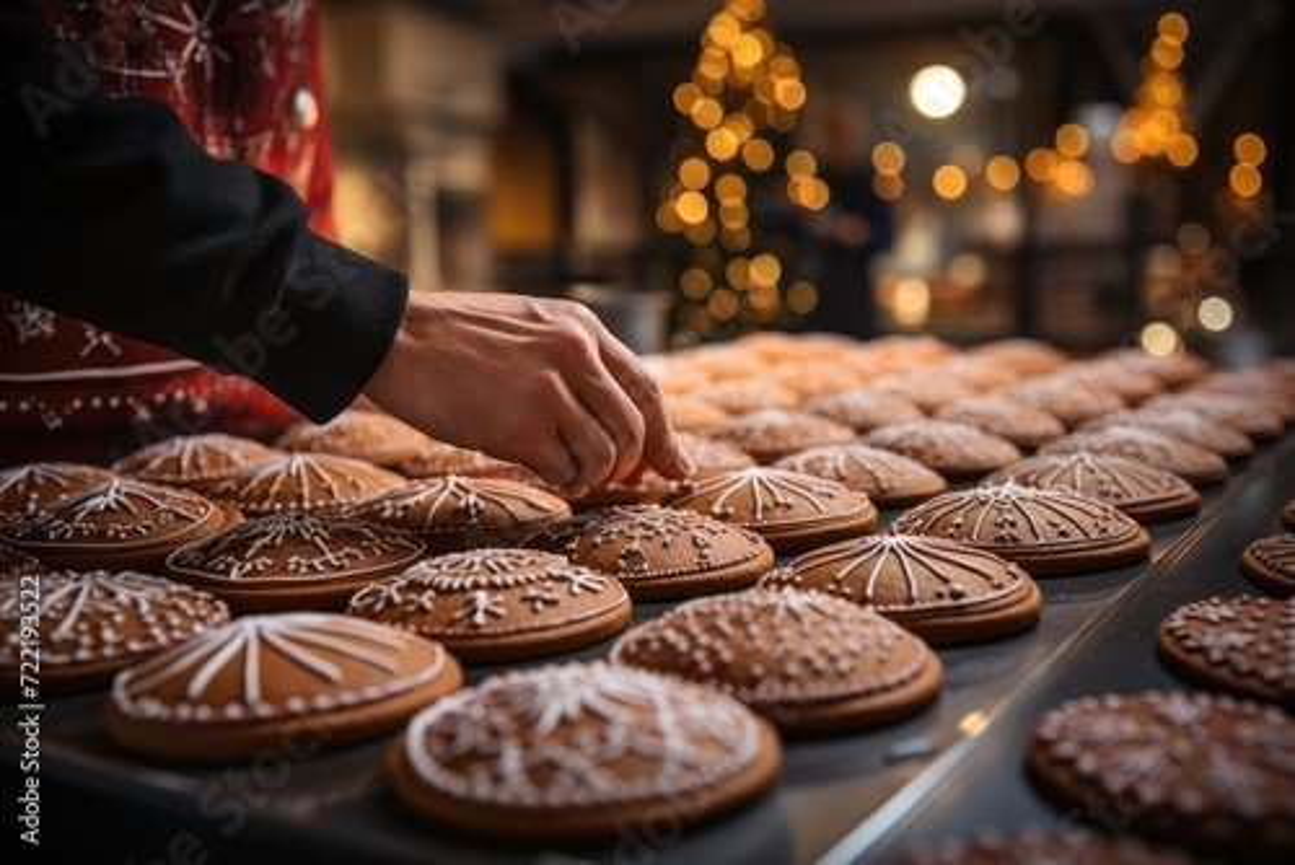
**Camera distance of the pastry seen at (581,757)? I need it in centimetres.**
48.7 centimetres.

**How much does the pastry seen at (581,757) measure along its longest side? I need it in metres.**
0.100 metres.

